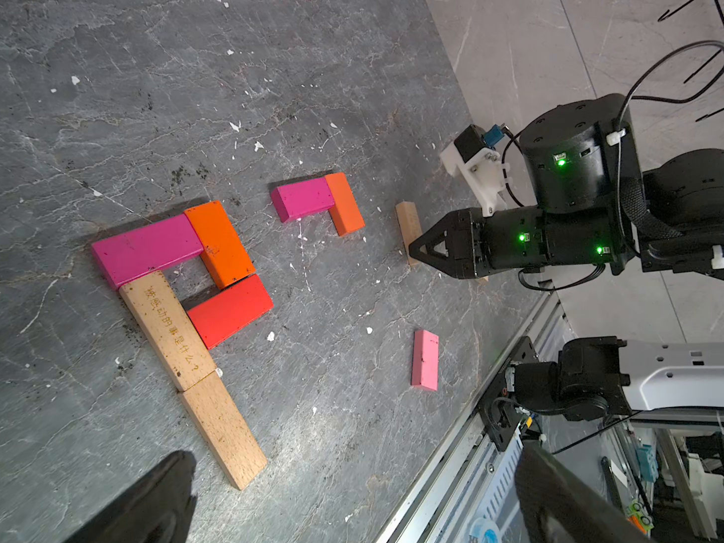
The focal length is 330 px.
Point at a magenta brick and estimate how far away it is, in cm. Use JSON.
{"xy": [154, 247], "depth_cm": 22.1}
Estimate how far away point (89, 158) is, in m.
0.22
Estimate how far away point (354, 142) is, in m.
0.40
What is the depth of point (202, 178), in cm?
26.7
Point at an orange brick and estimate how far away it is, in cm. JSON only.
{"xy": [227, 259], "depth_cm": 25.1}
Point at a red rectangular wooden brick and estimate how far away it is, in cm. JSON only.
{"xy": [217, 317], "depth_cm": 23.6}
